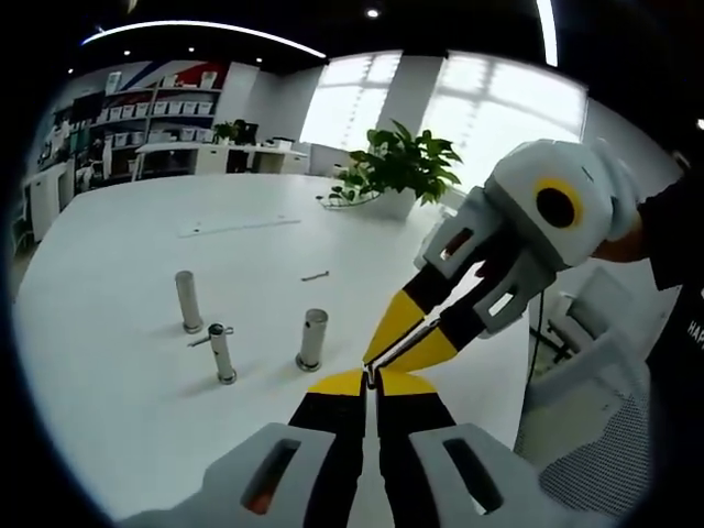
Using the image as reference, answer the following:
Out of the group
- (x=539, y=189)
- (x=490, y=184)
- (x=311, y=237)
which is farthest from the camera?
(x=311, y=237)

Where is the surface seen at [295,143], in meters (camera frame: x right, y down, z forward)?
(-1.403, -2.484, 4.011)

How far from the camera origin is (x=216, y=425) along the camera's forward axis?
0.125 meters

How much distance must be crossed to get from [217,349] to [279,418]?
0.077 m

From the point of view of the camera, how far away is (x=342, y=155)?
173.3cm

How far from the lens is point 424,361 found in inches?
4.84

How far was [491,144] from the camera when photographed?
1.981 metres

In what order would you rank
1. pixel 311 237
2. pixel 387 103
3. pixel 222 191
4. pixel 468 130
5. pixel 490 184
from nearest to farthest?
pixel 490 184 < pixel 311 237 < pixel 222 191 < pixel 468 130 < pixel 387 103

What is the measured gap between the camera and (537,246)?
0.378 ft

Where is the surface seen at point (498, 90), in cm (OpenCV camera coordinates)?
(150.4, -201.1, 172.8)

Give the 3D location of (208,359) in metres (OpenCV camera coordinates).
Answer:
(-0.153, 0.088, 0.176)

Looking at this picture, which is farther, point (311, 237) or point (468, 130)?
point (468, 130)

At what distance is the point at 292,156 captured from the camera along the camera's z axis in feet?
9.723

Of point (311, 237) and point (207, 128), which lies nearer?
point (311, 237)

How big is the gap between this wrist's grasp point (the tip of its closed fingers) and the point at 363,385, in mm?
23

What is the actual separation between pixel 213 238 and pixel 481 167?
8.322 ft

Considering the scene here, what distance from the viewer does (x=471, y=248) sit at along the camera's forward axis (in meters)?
0.128

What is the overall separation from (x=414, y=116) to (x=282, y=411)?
3.102 m

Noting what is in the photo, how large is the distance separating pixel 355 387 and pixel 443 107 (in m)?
3.041

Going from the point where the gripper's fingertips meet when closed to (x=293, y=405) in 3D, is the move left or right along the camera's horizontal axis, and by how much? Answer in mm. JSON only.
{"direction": "left", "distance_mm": 67}

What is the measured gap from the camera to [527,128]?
1672 mm

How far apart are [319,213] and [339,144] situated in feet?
10.937

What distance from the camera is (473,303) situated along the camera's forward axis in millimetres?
125

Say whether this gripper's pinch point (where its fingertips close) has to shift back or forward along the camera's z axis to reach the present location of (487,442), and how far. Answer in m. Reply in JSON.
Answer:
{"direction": "back", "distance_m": 0.069}

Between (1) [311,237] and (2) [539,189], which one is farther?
(1) [311,237]

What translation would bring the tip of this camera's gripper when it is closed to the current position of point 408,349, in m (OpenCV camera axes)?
(0.021, -0.013, 0.010)

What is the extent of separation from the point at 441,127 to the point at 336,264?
267.3 cm
